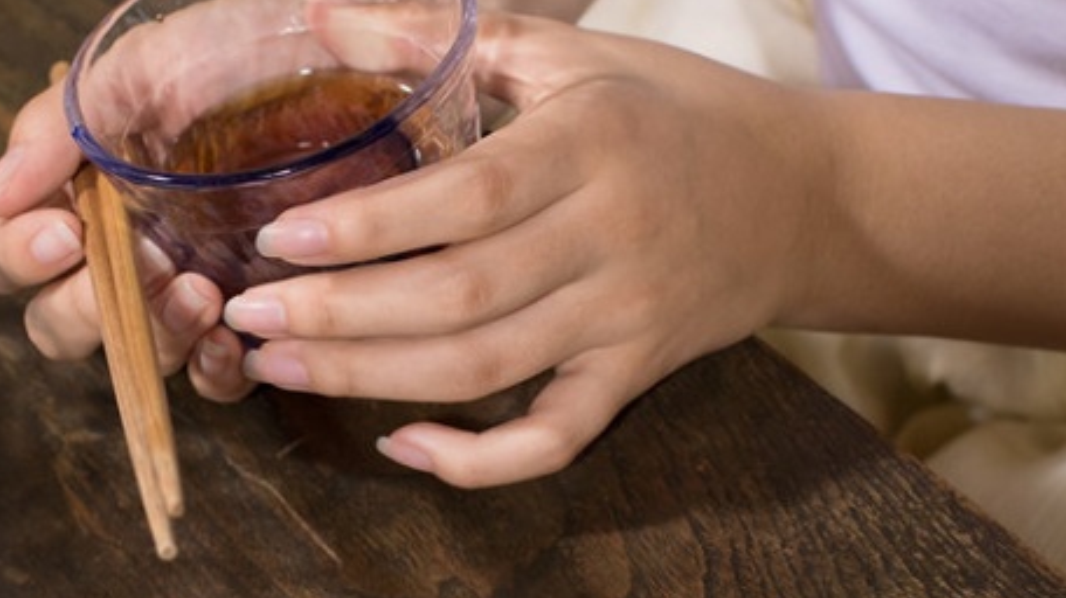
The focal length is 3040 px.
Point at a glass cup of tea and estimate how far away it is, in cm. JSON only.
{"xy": [274, 85], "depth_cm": 65.0}
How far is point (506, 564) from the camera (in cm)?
62.3
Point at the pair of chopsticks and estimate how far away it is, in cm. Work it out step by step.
Pixel: (129, 351)
Opposite edges: (87, 164), (171, 557)
Apparent size = √((171 − 87)² + (557 − 164)²) = 402 px
True size ≈ 8.2 cm
Distance from the camera = focal length × true size / apparent size = 3040 × 8.2 / 402 = 62.0 cm
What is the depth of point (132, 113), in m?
0.64
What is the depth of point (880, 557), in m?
0.61
